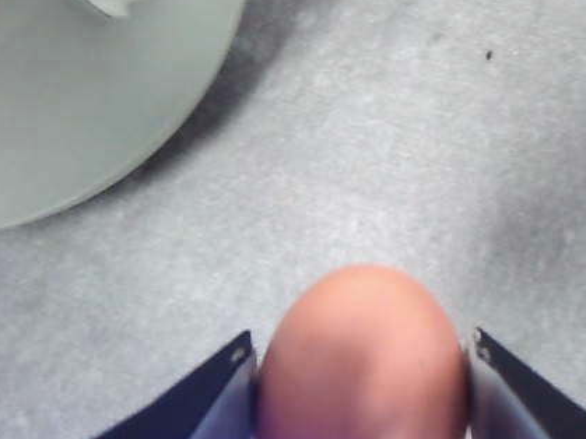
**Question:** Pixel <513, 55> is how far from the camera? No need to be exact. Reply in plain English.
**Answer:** Pixel <513, 55> is at a depth of 27cm.

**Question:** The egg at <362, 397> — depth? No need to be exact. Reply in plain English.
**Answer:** The egg at <362, 397> appears at a camera distance of 11cm.

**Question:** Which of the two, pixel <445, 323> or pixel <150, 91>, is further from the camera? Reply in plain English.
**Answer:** Measured from the camera, the farther of pixel <445, 323> and pixel <150, 91> is pixel <150, 91>.

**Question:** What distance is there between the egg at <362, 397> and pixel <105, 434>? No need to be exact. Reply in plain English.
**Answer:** Pixel <105, 434> lies at a distance from the egg at <362, 397> of about 4cm.

